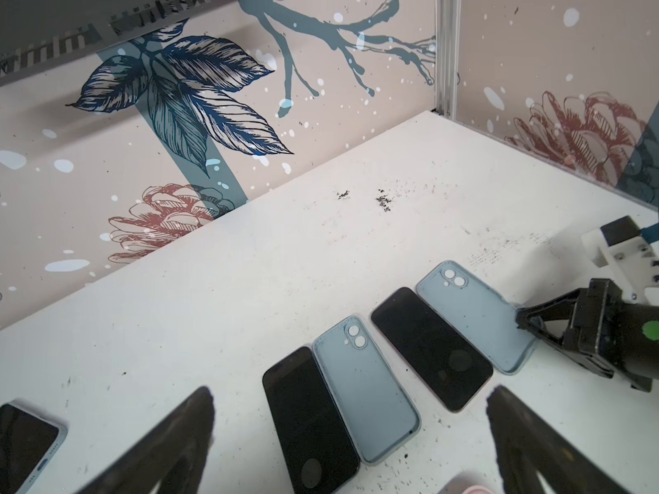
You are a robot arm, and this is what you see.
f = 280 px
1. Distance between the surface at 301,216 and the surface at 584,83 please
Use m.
about 0.539 metres
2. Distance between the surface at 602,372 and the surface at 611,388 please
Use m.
about 0.050 metres
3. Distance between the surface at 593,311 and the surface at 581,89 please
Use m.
about 0.416 metres
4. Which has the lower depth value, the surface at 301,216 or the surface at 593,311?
the surface at 593,311
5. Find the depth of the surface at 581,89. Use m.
about 0.435 metres
